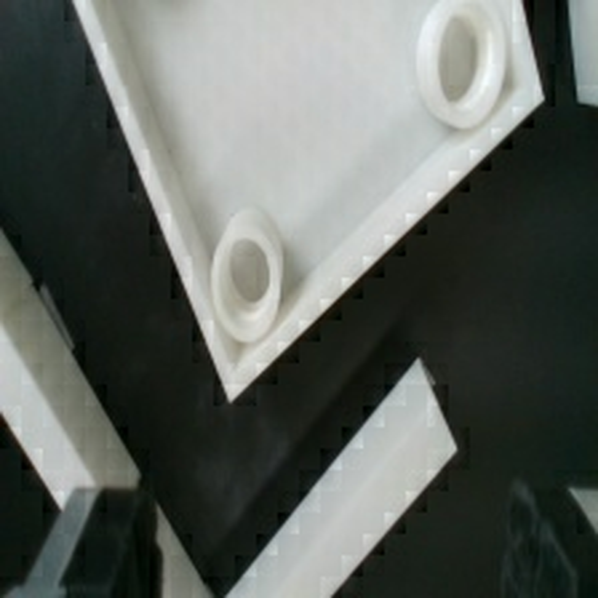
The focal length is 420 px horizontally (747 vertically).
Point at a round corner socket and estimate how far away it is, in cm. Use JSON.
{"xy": [246, 319], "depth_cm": 20.4}
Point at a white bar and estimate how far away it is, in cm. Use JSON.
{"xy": [407, 439], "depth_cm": 21.6}
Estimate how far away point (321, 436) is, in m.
0.242
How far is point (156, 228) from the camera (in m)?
0.220
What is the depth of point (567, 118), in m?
0.215
